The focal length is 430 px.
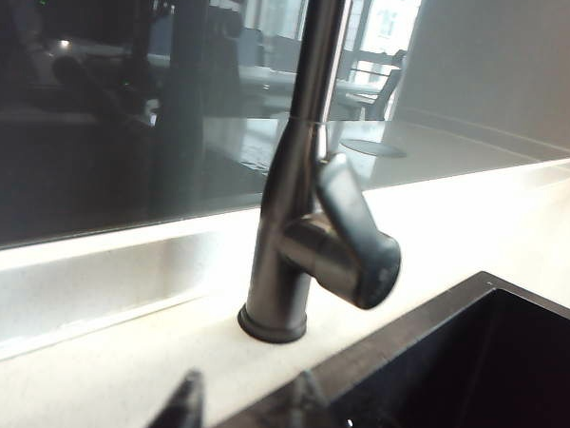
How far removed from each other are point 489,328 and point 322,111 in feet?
0.95

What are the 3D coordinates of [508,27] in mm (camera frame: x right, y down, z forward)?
(302, -252, 580)

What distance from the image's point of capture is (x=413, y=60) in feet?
1.48

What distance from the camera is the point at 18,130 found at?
0.727ft

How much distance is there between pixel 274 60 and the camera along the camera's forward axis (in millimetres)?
319

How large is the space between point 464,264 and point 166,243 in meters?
0.32

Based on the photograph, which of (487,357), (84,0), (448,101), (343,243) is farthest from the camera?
(448,101)

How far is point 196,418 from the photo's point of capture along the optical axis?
0.292 ft

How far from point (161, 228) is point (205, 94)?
3.68 inches

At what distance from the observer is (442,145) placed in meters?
0.56

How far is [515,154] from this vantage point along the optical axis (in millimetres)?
777

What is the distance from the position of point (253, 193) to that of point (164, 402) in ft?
0.57

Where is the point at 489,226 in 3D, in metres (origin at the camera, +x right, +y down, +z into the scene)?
(0.285, 0.018, 0.598)

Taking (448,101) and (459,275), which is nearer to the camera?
(459,275)

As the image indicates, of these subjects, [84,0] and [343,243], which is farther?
[84,0]

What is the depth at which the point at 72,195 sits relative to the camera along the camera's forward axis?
25.2cm

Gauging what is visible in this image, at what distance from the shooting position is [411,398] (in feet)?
1.06

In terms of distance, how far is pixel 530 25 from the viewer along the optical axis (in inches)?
24.79

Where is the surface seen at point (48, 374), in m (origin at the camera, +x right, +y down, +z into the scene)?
(-0.121, 0.082, 0.225)

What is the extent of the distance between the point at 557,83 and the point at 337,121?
0.63 metres

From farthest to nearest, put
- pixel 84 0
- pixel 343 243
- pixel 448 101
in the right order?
1. pixel 448 101
2. pixel 84 0
3. pixel 343 243

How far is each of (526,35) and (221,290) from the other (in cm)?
59.9

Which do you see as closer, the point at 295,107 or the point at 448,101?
the point at 295,107
